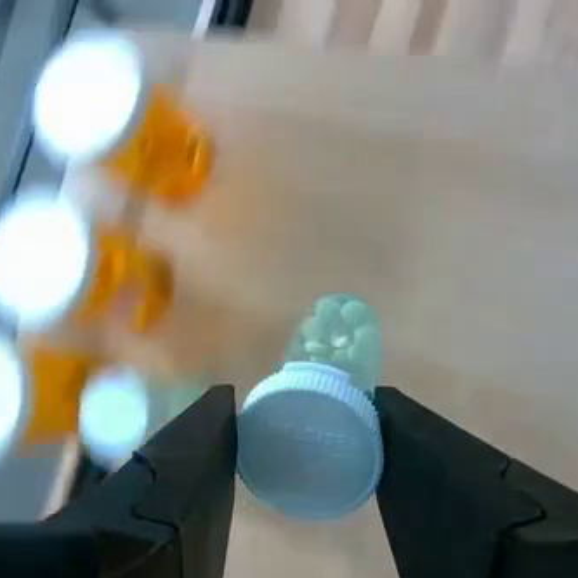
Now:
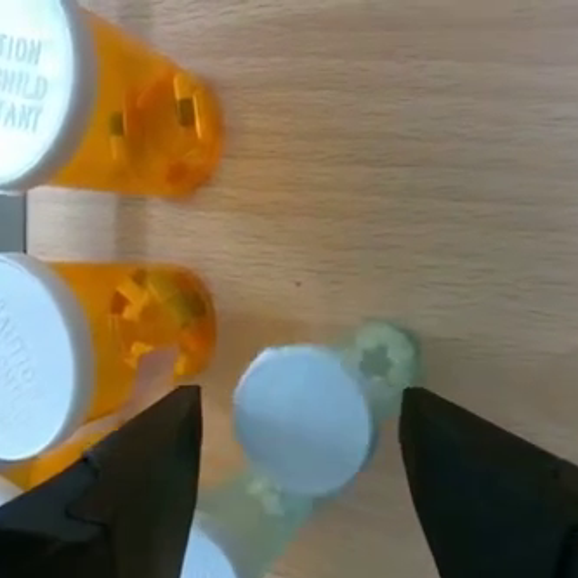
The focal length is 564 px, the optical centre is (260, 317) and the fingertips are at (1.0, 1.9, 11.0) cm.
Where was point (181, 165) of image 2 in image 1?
[178, 186]
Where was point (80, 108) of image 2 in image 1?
[131, 128]
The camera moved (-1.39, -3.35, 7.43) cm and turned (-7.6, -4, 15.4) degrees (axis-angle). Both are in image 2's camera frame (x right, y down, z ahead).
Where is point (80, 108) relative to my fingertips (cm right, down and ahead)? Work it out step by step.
Match in image 1: (131, 128)
Lens distortion: small
Without the rotation = (131, 128) rotated by (7.6, 4, -15.4) degrees = (109, 84)
Disparity in x = 109 - 80 = 29 px
Pixels from centre = 109 - 260 = -151 px
Depth = (focal length × move right - pixels from centre × move ahead) / disparity = (564 × (-1.39) - (-151) × 7.43) / 29 = (-783.96 - (-1121.93)) / 29 = 337.97 / 29 = 11.7 cm
Right of the camera = (x - centre x) × depth / focal length = (80 - 260) × 11.7 / 564 = -3.7 cm
Down from the camera = (y - centre y) × depth / focal length = (108 - 317) × 11.7 / 564 = -4.3 cm
From the fingertips = (right, down, depth) - fingertips = (-3.7, -4.3, 11.7) - (1.0, 1.9, 11.0) = (-4.7, -6.2, 0.7) cm
Between the fingers? no
